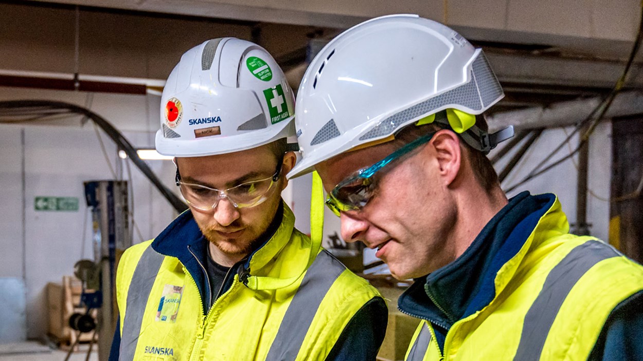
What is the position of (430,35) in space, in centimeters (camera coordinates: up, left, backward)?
(27, -21, -126)

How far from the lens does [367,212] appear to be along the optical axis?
1.23 m

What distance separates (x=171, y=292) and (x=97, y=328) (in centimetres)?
300

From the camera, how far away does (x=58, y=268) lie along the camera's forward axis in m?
8.11

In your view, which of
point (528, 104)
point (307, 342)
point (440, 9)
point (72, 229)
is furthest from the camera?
point (72, 229)

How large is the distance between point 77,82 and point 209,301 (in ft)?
12.2

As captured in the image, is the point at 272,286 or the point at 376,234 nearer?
the point at 376,234

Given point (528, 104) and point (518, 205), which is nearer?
point (518, 205)

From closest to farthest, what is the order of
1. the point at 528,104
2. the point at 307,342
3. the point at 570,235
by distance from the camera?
the point at 570,235, the point at 307,342, the point at 528,104

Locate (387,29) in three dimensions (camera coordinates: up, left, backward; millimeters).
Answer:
(289, -126, -1283)

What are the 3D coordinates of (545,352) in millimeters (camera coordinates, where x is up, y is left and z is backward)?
(-252, -328, -988)

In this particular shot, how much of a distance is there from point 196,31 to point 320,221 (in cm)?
416

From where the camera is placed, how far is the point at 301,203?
6062 mm

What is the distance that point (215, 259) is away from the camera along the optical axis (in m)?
1.86

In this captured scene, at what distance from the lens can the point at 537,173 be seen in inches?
242

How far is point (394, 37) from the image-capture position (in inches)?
49.6

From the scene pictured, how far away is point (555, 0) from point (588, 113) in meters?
1.98

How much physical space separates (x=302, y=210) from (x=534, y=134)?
2631mm

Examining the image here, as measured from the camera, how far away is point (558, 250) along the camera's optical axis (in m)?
1.08

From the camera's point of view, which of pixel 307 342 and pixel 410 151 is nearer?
pixel 410 151

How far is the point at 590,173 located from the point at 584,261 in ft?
20.7

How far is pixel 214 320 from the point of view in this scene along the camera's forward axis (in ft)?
5.54

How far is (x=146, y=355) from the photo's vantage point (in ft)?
5.78
